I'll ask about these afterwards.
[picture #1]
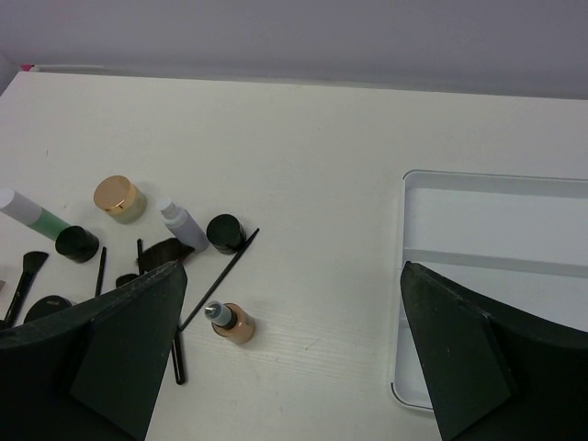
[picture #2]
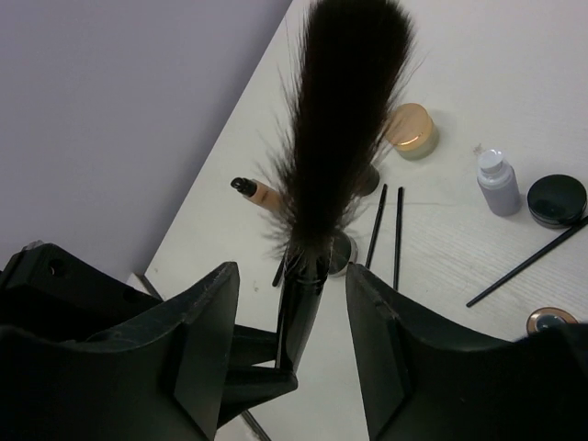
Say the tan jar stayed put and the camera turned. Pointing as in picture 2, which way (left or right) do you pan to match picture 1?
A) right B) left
A
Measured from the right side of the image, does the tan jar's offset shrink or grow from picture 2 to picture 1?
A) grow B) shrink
A
